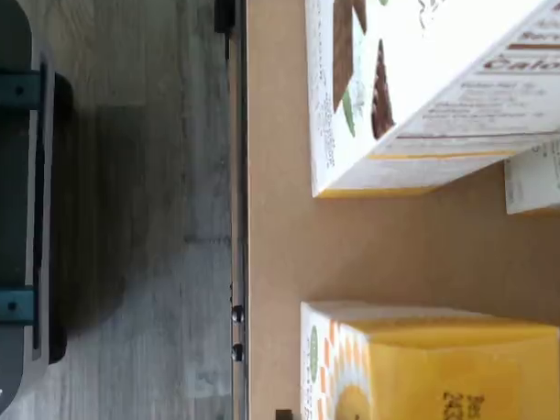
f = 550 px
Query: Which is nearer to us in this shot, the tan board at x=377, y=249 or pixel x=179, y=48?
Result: That would be the tan board at x=377, y=249.
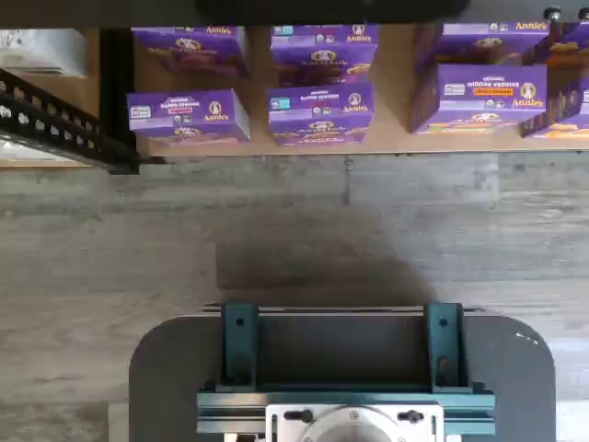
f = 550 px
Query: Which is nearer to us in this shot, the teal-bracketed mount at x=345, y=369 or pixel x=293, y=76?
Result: That would be the teal-bracketed mount at x=345, y=369.
